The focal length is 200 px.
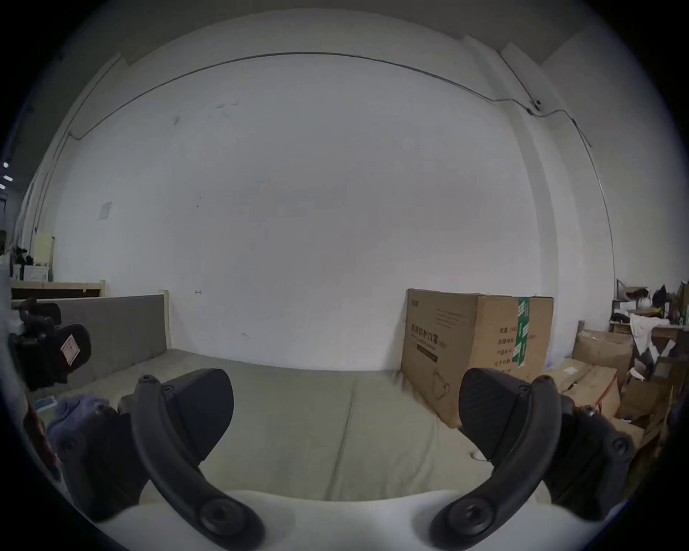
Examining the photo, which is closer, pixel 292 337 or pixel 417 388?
pixel 417 388

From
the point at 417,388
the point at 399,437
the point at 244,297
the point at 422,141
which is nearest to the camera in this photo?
the point at 399,437

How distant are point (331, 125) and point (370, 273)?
104.2 cm

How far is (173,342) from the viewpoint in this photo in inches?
39.34

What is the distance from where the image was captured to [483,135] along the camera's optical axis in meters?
1.25

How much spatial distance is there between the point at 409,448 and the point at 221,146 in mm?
1900

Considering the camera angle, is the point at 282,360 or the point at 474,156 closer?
the point at 282,360

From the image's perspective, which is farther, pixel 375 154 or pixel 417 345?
pixel 375 154

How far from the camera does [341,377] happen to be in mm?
1009

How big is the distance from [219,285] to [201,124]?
1.32 m

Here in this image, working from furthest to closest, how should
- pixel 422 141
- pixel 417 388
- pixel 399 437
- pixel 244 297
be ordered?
pixel 422 141 → pixel 244 297 → pixel 417 388 → pixel 399 437

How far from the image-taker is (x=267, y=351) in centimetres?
106.7

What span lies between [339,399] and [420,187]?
4.231 feet

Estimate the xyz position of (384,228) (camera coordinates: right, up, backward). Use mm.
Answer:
(233, 276, -1157)

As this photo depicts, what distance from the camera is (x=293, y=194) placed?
1114mm

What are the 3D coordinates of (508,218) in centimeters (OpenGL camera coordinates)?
(130.9, 45.8, -123.8)

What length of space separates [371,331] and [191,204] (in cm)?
141.0

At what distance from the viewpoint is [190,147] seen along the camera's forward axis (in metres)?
1.05

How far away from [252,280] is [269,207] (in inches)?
17.21

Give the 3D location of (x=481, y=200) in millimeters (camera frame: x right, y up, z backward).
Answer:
(1007, 553, -1218)

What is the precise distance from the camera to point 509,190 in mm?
1251

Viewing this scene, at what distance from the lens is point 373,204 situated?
115.5cm

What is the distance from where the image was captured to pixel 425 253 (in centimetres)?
117.3
